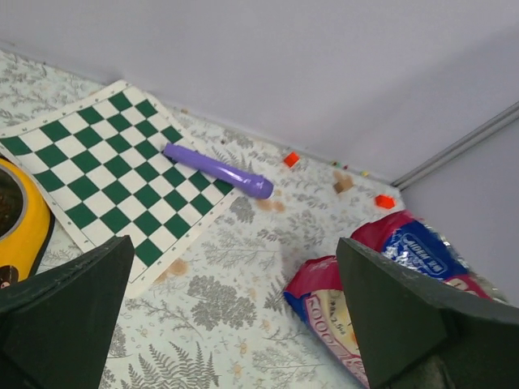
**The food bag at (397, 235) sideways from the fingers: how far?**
Estimate: 171 mm to the right.

